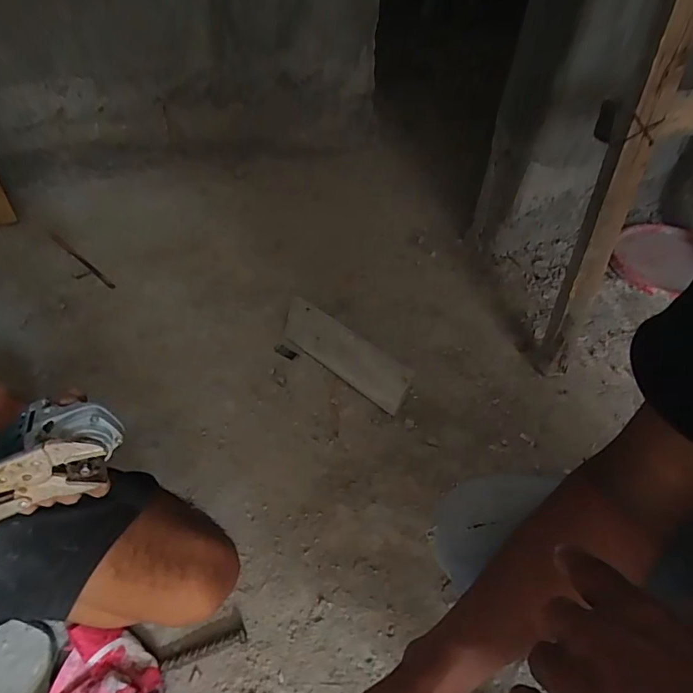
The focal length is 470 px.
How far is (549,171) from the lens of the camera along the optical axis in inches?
43.36

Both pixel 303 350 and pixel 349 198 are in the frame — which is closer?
pixel 303 350

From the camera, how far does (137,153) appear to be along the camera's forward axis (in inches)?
58.60

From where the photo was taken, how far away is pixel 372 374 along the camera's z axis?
3.056 feet

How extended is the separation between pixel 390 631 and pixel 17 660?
49.0 centimetres

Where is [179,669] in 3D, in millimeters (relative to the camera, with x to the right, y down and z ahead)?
(-218, 421, 602)

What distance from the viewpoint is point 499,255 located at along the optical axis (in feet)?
4.192

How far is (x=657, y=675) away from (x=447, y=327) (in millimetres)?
971

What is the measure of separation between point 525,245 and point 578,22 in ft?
1.728

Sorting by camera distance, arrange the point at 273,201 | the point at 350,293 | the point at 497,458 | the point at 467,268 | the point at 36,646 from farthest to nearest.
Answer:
the point at 273,201
the point at 467,268
the point at 350,293
the point at 497,458
the point at 36,646

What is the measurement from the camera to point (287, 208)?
140.7 cm

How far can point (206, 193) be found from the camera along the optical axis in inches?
58.04

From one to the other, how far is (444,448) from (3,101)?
4.804 ft

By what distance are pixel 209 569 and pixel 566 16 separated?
1.093 meters

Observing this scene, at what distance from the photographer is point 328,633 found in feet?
2.094

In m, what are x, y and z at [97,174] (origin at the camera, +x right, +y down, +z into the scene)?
(-0.791, -0.544, 1.489)

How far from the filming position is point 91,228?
4.394 feet

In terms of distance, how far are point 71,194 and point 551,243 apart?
1.444m

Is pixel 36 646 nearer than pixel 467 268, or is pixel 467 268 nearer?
pixel 36 646

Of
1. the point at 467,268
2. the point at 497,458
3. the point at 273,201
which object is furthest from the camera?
the point at 273,201

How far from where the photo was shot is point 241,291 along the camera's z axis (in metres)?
1.141

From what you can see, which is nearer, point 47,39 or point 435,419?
point 435,419

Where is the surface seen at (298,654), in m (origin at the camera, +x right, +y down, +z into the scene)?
(-0.064, 0.414, 0.621)
